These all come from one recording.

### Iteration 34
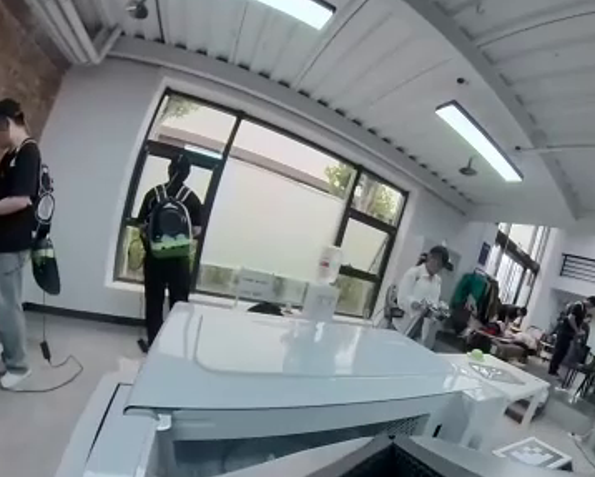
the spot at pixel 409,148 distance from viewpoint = 3.2 m

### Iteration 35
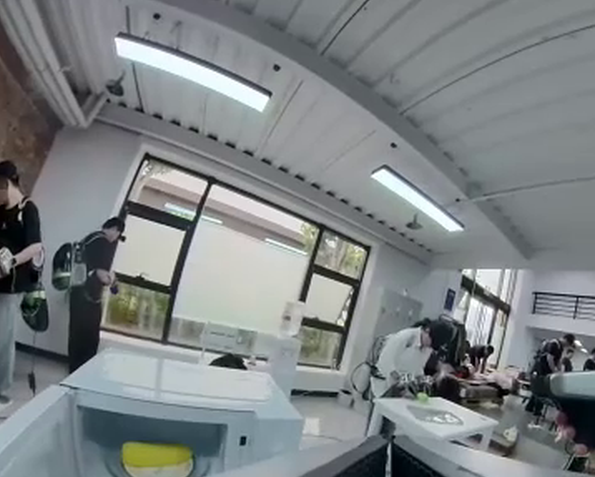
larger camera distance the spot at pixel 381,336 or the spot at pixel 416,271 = The spot at pixel 416,271
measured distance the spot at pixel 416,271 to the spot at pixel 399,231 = 0.8 m
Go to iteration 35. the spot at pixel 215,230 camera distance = 3.6 m
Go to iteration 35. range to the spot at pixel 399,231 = 4.0 m
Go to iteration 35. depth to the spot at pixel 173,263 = 3.3 m
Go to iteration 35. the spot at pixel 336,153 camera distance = 2.8 m
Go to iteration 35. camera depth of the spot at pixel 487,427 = 1.0 m
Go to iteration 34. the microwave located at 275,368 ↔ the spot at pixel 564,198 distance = 3.4 m
